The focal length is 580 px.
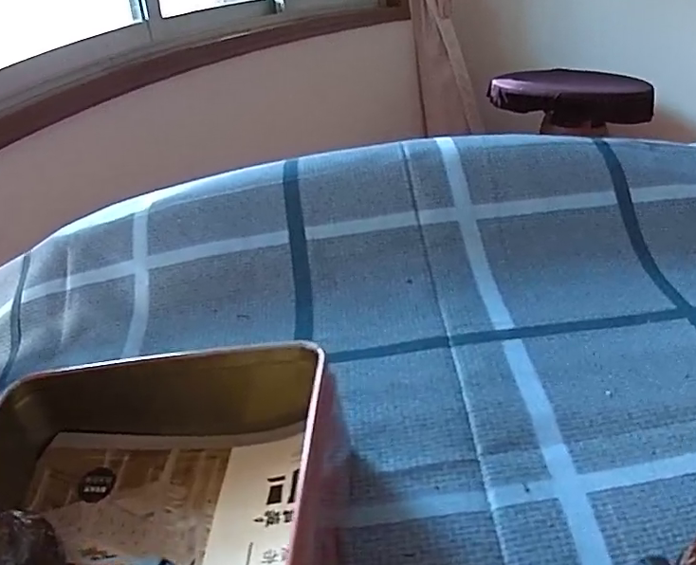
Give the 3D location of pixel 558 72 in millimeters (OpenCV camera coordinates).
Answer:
(802, -874, 2113)

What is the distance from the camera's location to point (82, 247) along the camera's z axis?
379 millimetres

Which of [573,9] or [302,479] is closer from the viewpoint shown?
[302,479]

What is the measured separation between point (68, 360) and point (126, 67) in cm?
106.0

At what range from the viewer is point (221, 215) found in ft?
1.231

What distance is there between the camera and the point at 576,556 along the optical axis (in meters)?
0.162

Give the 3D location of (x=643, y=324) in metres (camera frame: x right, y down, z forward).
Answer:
(0.152, 0.017, 0.273)

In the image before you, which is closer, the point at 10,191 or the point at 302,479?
the point at 302,479

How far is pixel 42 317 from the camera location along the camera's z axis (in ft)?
1.187

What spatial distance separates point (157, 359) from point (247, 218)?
16.6 cm

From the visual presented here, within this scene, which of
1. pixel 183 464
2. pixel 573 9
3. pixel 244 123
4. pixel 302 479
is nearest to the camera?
pixel 302 479

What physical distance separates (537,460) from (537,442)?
1.0 cm

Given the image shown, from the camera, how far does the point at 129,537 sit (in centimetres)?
19.8

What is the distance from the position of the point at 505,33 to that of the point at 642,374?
8.060ft

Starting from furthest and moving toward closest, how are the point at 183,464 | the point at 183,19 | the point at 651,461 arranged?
the point at 183,19
the point at 183,464
the point at 651,461

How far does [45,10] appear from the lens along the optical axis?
1.082 meters

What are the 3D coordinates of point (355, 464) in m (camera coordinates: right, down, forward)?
(0.002, 0.072, 0.220)

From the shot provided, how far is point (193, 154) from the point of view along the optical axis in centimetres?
139.8

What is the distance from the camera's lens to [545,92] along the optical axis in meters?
1.845

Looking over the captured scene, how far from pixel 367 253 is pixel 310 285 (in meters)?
0.040

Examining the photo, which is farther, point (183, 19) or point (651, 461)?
point (183, 19)

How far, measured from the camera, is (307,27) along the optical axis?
5.590 ft

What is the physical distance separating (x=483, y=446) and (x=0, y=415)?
20.6cm
